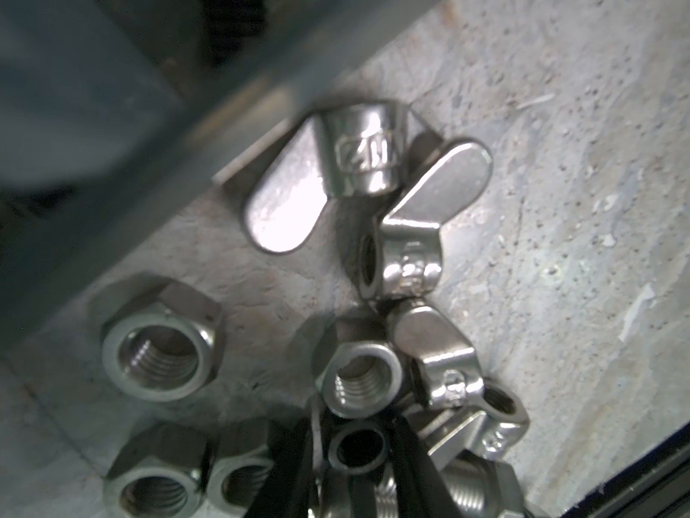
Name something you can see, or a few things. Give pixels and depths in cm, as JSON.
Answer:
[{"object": "small round nut", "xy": [356, 461], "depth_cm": 8.9}]

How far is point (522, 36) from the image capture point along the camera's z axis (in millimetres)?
73

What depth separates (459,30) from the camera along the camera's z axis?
2.76 inches

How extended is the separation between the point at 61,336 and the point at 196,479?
0.050m

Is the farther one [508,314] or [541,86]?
[508,314]

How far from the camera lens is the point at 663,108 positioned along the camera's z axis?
8.6cm

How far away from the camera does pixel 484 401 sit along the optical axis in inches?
3.73

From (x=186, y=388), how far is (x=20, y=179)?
0.054m

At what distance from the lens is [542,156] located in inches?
3.29

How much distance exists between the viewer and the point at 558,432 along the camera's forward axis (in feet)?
0.401

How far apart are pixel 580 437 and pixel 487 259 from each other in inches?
4.02

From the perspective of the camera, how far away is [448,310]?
93mm

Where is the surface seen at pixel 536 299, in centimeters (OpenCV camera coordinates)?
(6.6, 1.3, 9.8)

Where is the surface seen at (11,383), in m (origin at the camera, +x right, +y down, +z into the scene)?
(-0.086, 0.030, 0.075)

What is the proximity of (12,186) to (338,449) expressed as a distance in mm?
98

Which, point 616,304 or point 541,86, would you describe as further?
point 616,304

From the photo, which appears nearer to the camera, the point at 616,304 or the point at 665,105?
the point at 665,105

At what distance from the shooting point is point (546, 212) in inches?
3.51
